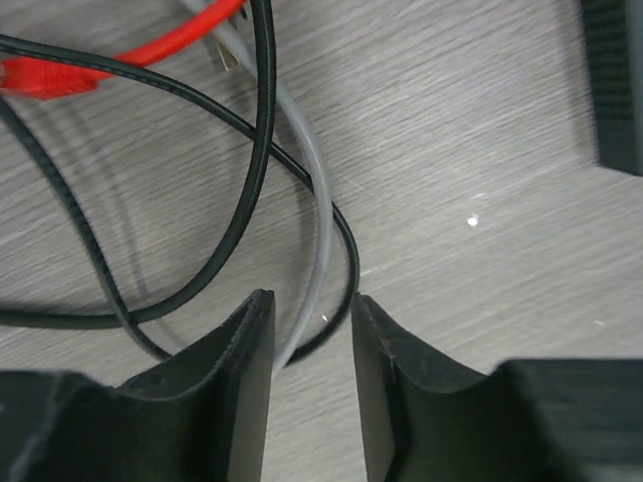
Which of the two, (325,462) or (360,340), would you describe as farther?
(325,462)

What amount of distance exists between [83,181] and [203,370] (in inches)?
4.75

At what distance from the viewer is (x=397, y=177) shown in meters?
0.18

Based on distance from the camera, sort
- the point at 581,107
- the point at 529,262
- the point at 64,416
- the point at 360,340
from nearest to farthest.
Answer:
the point at 64,416, the point at 360,340, the point at 581,107, the point at 529,262

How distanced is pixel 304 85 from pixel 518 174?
0.325 ft

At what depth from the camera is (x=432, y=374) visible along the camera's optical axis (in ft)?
0.24

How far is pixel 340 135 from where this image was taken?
0.17 meters

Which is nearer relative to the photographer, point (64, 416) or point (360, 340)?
point (64, 416)

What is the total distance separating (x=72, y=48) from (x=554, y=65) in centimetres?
18.3

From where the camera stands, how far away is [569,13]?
16.3 cm

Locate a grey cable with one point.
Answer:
(324, 213)

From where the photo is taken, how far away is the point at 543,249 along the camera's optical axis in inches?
7.74

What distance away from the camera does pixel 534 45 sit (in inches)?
6.51

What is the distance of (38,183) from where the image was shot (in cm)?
16.1

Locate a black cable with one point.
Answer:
(347,242)

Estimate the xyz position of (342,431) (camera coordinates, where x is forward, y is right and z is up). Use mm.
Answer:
(219, 11, -100)

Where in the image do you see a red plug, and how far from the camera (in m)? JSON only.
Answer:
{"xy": [36, 76], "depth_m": 0.138}

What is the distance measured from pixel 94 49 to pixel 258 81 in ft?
0.20

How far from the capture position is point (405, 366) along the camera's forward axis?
79 millimetres

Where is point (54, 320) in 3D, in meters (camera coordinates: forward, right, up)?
(0.176, -0.113, -0.034)
